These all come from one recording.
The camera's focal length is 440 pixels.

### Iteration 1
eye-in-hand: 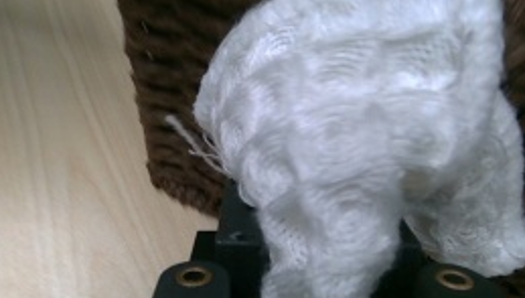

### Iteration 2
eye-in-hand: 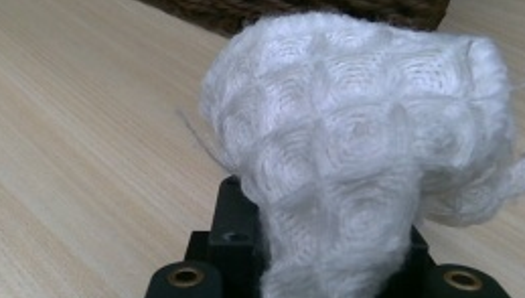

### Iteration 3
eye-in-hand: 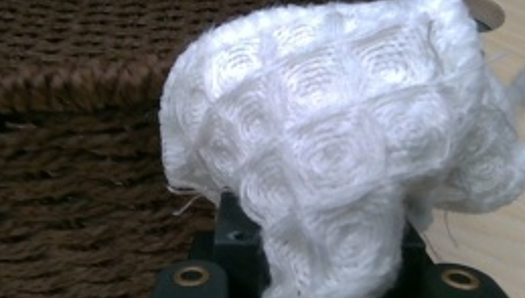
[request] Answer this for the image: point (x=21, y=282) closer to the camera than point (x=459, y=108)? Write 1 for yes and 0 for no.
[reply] 0
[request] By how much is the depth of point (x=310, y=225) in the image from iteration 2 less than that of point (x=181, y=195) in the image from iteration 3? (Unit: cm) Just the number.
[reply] 3.2
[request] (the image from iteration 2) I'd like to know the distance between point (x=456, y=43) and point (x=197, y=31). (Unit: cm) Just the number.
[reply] 16.2
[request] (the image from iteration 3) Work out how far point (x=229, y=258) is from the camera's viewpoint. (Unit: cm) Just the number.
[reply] 7.5
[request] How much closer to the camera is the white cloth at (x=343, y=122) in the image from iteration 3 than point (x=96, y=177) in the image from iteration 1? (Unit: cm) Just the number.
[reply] 11.3
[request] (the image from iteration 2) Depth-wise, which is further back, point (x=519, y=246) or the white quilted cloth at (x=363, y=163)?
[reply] point (x=519, y=246)
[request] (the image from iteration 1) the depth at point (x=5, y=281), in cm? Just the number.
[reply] 15.1
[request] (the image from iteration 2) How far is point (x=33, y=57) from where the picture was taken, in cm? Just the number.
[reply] 20.8
